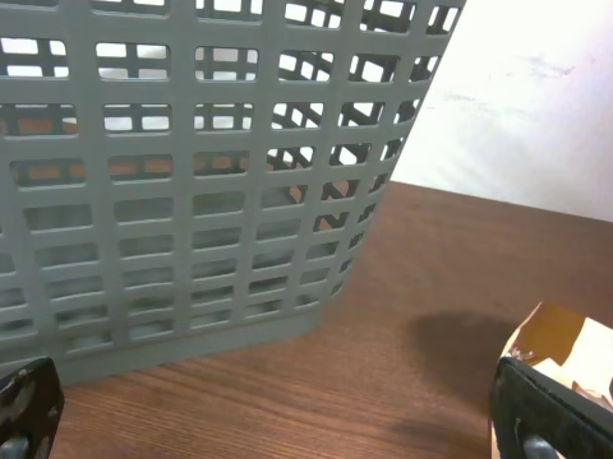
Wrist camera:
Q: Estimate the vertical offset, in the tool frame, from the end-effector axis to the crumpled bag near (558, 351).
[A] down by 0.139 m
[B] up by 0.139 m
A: A
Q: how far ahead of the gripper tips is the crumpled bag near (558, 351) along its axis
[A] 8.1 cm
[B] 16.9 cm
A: B
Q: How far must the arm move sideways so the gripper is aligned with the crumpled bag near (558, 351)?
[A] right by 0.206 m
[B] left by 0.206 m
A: A
